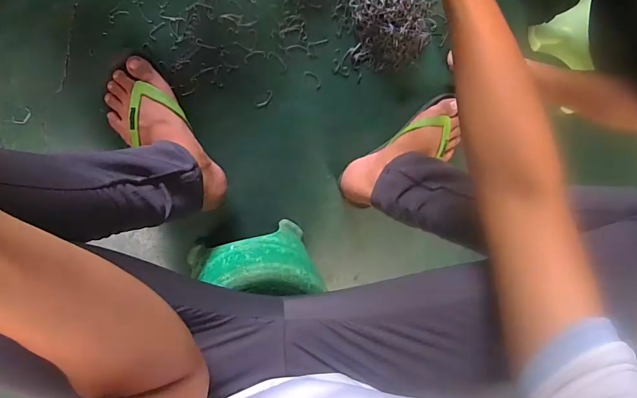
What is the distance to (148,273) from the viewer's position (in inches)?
14.44

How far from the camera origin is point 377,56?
0.63m

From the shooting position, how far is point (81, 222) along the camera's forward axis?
34.6 centimetres

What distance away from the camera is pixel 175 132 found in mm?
504

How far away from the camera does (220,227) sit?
664 millimetres

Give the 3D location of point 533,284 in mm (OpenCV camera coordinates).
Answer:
(166, 67, 272)

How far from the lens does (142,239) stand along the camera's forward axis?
0.61m

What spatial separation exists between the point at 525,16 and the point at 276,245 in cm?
66.2

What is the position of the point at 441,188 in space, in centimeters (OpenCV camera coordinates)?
(16.4, -1.2, 51.6)

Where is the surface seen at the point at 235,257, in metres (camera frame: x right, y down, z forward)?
(-0.113, 0.082, 0.542)

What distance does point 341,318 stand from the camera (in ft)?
1.27

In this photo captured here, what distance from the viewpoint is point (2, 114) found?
0.49 m

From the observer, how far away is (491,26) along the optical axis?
0.30 m
